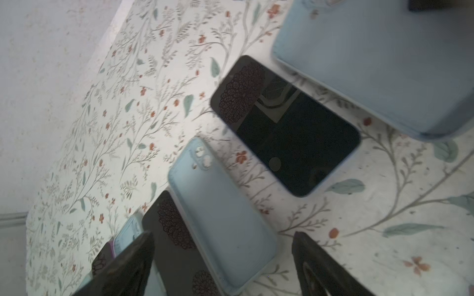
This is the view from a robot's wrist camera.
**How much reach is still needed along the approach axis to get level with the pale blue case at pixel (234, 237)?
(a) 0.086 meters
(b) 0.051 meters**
(b)

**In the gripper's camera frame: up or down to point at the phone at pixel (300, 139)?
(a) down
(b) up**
(b)

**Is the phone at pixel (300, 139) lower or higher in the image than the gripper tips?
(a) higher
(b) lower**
(a)

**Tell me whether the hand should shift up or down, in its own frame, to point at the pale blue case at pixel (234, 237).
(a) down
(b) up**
(a)

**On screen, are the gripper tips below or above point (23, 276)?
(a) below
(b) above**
(b)

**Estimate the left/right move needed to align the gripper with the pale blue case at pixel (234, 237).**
0.013 meters to the right.

